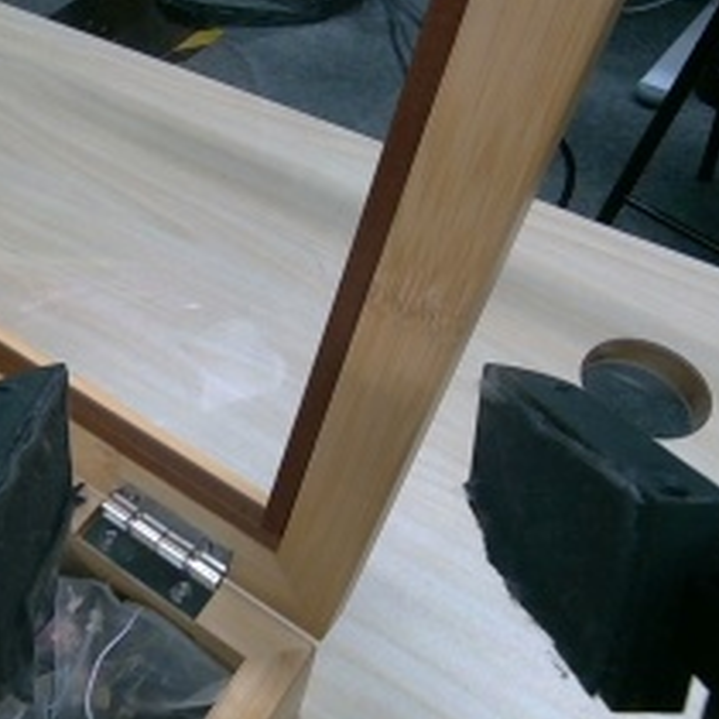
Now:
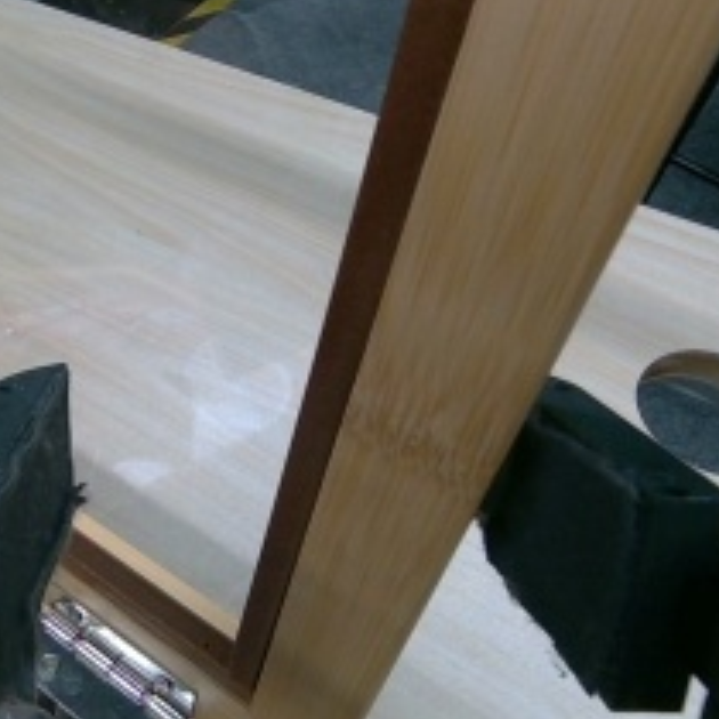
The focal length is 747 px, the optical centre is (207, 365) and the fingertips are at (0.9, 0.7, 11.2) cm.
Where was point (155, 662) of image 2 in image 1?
[199, 531]
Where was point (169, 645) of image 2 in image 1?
[214, 512]
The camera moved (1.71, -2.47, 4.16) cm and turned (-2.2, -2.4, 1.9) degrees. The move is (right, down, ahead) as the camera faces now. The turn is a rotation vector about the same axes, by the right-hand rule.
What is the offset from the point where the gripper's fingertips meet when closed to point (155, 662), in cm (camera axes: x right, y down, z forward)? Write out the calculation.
Match in image 1: (199, 531)
Lens distortion: small
Without the rotation = (199, 531) rotated by (2.2, 2.4, -1.9) degrees = (235, 501)
Shift in y = 501 − 662 = -161 px
Pixels from centre = 501 − 365 = 136 px
Depth = (focal length × move down − pixels from centre × move ahead) / shift = (747 × (-2.47) − 136 × 4.16) / (-161) = (-1845.09 − 565.76) / (-161) = -2410.85 / (-161) = 15.0 cm
Right of the camera = (x − centre x) × depth / focal length = (155 − 207) × 15.0 / 747 = -1.0 cm
Down from the camera = (y − centre y) × depth / focal length = (662 − 365) × 15.0 / 747 = 6.0 cm
From the fingertips = (right, down, depth) − fingertips = (-1.0, 6.0, 15.0) − (0.9, 0.7, 11.2) = (-1.9, 5.3, 3.8) cm
Would closing now pinch that exact spot? no
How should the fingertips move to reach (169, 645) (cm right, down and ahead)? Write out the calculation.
Match in image 1: (214, 512)
Lens distortion: small
Without the rotation = (214, 512) rotated by (2.2, 2.4, -1.9) degrees = (250, 482)
Shift in y = 482 − 645 = -163 px
Pixels from centre = 482 − 365 = 117 px
Depth = (focal length × move down − pixels from centre × move ahead) / shift = (747 × (-2.47) − 117 × 4.16) / (-163) = (-1845.09 − 486.72) / (-163) = -2331.81 / (-163) = 14.3 cm
Right of the camera = (x − centre x) × depth / focal length = (169 − 207) × 14.3 / 747 = -0.7 cm
Down from the camera = (y − centre y) × depth / focal length = (645 − 365) × 14.3 / 747 = 5.4 cm
From the fingertips = (right, down, depth) − fingertips = (-0.7, 5.4, 14.3) − (0.9, 0.7, 11.2) = (-1.6, 4.7, 3.1) cm
Would closing now pinch that exact spot? no
